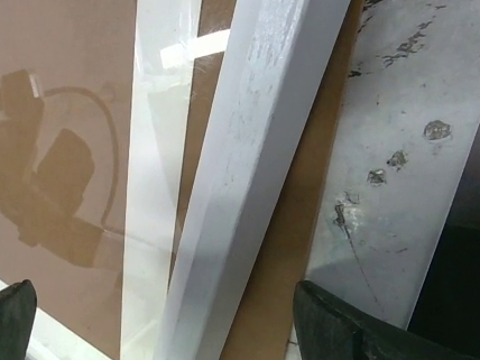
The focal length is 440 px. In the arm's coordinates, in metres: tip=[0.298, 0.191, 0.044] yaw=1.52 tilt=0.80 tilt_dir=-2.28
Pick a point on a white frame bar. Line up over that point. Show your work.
White frame bar: at (291, 7)
Spot straight below the gripper: (189, 274)
Offset right in the picture ≈ 0.034 m
Offset up in the picture ≈ 0.085 m
Picture right, in the arm's axes = (cos(yaw), sin(yaw)) = (cos(1.52), sin(1.52)) = (0.051, 0.999)
Picture up, in the arm's axes = (-sin(yaw), cos(yaw)) = (-0.999, 0.051)
Move = offset right × picture right + offset up × picture up = 0.034 × (0.051, 0.999) + 0.085 × (-0.999, 0.051) = (-0.083, 0.038) m
Goal = tip + move = (0.298, 0.191) + (-0.083, 0.038) = (0.215, 0.229) m
Length of the move = √((-0.083)² + 0.038²) = 0.091 m
Lined up already (within 0.02 m)? 0.091 ≥ 0.02, so no
